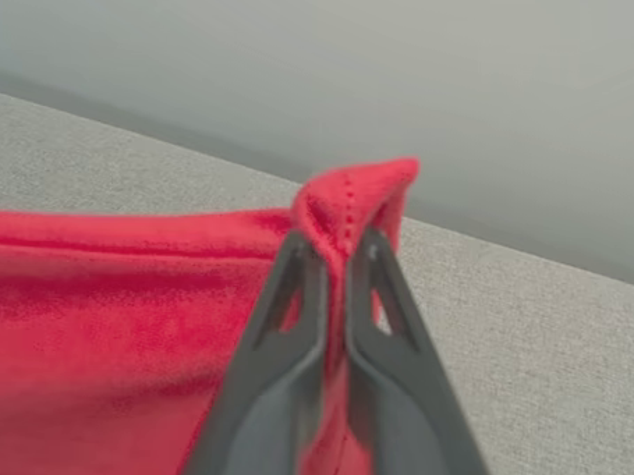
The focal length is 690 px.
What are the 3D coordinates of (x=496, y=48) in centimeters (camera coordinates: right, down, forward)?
(13.4, -14.1, 50.2)

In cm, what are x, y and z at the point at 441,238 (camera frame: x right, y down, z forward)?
(8.1, 0.1, 45.0)

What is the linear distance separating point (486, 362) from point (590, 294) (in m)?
0.091

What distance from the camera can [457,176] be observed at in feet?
2.005

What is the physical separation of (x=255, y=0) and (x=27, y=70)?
0.348 m

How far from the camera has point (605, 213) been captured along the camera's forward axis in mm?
575

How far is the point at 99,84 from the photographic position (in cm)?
72.7

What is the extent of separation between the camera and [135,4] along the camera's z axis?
62.1cm

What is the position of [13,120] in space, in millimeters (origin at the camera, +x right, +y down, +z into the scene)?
(-215, -83, 477)

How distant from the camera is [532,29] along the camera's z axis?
480mm

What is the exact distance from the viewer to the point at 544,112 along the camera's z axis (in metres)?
0.527

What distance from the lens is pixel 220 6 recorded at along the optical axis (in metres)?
0.581

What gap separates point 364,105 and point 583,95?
0.182m

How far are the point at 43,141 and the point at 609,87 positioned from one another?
403 mm

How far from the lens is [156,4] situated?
0.609m

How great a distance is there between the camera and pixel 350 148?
2.097 feet

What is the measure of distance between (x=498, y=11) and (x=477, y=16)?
16 millimetres
